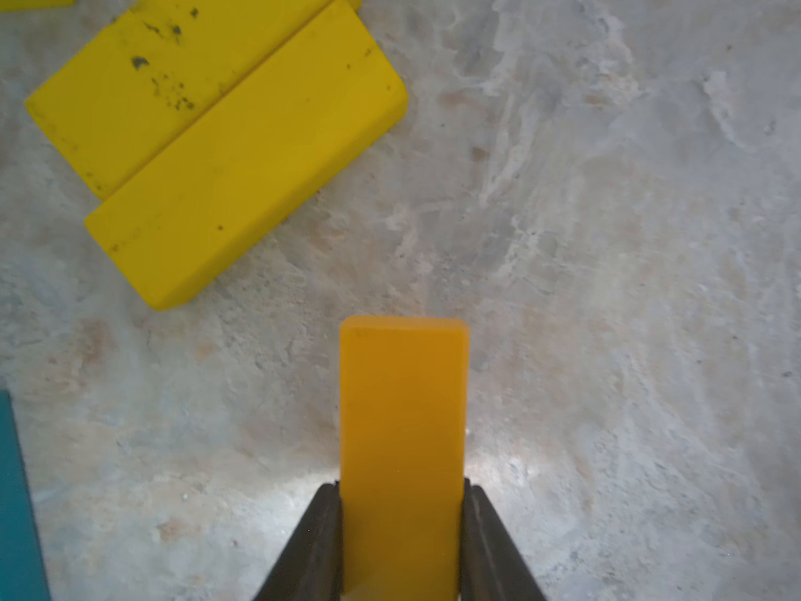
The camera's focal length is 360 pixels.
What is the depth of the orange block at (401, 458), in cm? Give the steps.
Actual span ≈ 2.7 cm
Opposite edges: (340, 458), (463, 459)
Span in the image = √((463 - 340)² + (459 - 458)²) = 123 px
Depth = focal length × actual span / span in the image = 360 × 2.7 / 123 = 7.9 cm
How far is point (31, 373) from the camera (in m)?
0.102
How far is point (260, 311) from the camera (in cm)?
10.4
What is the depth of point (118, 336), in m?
0.103
